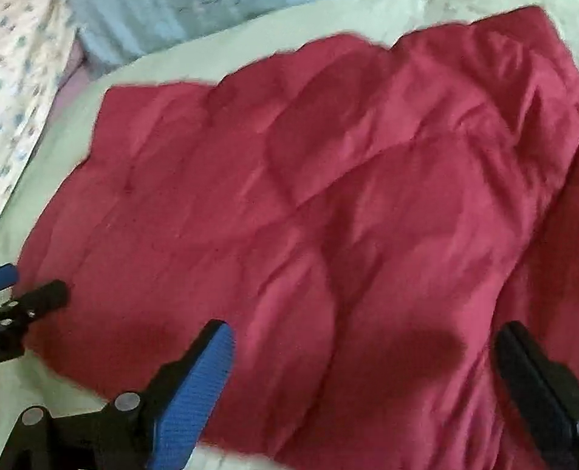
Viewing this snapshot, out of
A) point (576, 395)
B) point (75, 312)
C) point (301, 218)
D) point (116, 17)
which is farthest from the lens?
point (116, 17)

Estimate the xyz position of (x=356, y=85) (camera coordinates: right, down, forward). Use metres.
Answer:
(0.038, -0.090, 0.210)

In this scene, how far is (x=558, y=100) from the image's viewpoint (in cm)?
16.2

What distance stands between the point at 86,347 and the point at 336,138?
0.190m

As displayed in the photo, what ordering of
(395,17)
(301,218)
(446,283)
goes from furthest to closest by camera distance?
(395,17) > (301,218) > (446,283)

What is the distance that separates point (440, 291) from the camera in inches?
5.21

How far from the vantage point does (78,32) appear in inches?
26.40

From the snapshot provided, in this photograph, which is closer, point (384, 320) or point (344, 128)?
point (384, 320)

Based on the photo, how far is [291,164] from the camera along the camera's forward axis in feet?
0.656

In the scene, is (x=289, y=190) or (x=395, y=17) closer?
(x=289, y=190)

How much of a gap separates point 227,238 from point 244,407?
0.082 metres

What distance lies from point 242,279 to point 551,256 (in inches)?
5.28

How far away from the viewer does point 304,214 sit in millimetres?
179

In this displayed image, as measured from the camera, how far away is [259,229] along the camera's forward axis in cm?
18.2

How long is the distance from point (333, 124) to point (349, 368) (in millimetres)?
131

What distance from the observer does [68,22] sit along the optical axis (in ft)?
2.075

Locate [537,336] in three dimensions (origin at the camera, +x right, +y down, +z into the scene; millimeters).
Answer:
(88, 38, 110)

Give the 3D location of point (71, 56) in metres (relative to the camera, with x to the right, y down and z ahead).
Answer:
(-0.528, -0.395, 0.690)

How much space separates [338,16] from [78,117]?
1.793ft

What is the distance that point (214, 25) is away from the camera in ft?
1.941

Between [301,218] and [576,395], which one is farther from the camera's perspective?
[301,218]

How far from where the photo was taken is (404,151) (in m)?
0.175

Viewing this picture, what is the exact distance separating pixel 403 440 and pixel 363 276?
0.066 metres
